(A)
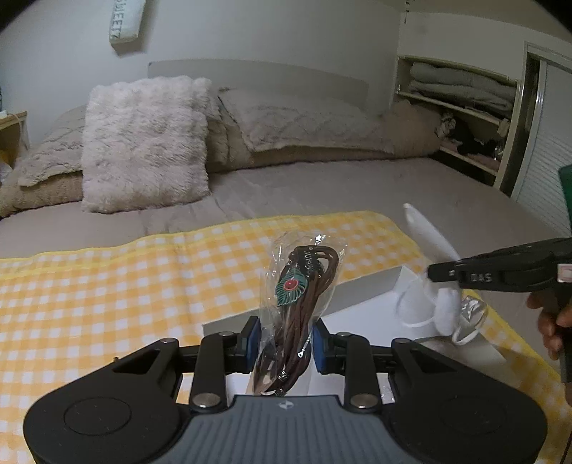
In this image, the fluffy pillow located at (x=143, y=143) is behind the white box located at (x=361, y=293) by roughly 14.4 centimetres.
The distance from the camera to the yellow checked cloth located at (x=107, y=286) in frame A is 36.4 centimetres.
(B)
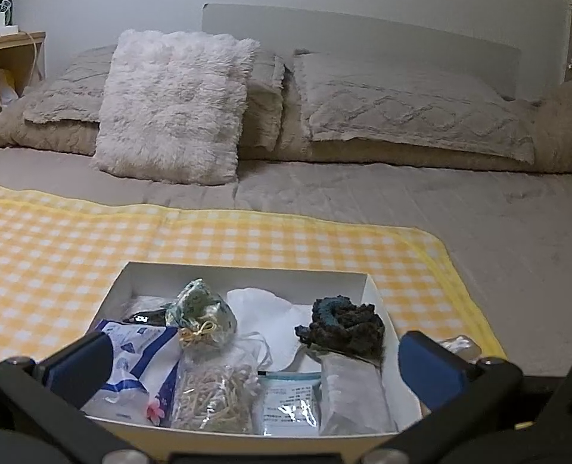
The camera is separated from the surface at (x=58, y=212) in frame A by 52.1 centimetres.
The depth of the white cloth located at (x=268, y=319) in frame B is 53.4 centimetres.
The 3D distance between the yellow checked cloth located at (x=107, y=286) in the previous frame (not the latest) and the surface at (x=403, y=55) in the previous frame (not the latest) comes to 180.5 centimetres.
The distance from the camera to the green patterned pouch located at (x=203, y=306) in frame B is 48.0 centimetres.
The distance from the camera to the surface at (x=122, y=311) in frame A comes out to 33.2 centimetres.
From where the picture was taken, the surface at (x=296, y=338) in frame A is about 13.4 centimetres away.
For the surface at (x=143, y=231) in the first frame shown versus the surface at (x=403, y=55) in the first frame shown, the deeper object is the surface at (x=403, y=55) in the first frame shown.
